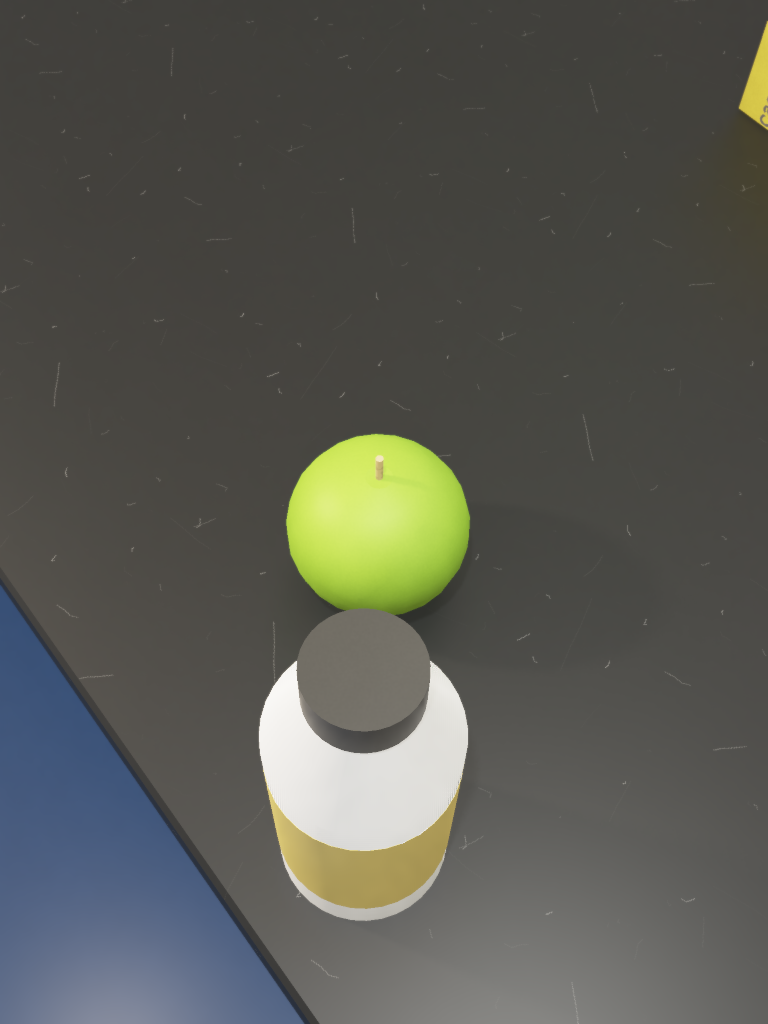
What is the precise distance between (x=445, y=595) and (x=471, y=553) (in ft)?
0.067

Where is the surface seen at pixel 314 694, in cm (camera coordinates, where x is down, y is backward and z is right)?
(4.0, -24.3, -1.5)

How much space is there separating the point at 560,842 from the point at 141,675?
14.9 cm

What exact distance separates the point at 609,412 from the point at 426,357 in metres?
0.078

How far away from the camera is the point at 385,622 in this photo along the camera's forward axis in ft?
0.830

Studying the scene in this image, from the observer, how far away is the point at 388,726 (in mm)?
239

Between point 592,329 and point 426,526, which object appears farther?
point 592,329

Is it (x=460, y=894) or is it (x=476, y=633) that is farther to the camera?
(x=476, y=633)

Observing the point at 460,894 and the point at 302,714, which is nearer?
the point at 302,714

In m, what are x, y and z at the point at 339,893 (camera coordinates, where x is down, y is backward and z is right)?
(0.107, -0.311, -0.012)

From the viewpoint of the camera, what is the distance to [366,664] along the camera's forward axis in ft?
0.811

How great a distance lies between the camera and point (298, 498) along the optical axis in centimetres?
36.4

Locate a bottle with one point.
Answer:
[363,765]

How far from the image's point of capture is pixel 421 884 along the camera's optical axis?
0.323 metres

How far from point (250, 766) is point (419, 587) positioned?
8.0cm

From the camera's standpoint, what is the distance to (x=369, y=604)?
1.184ft

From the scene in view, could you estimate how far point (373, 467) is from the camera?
0.356 metres

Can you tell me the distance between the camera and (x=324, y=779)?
258mm
